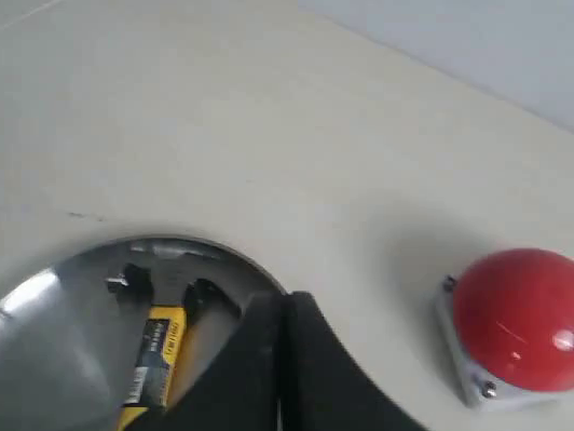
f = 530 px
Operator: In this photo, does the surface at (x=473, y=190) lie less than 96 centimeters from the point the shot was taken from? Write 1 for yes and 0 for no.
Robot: 1
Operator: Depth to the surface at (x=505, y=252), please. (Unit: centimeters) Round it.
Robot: Around 34 centimeters.
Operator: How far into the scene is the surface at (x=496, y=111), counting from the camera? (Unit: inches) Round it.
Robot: Around 19 inches.
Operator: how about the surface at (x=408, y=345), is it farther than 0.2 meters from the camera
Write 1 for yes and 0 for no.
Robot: 1
